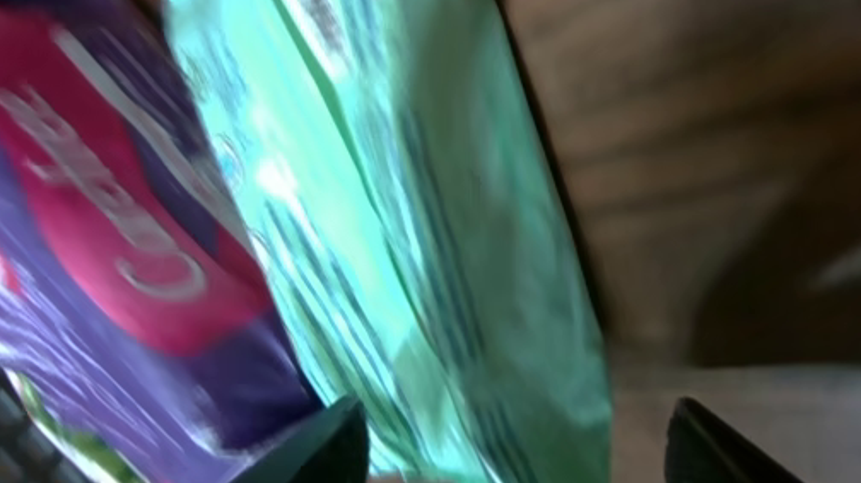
> what's the forward distance to the teal pouch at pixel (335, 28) from the fingertips along the approach axis
Roughly is fine.
1 cm.
> In the gripper's frame, what is the left/right and up/down move toward the teal pouch? Roughly is fine.
2 cm left / 6 cm up.
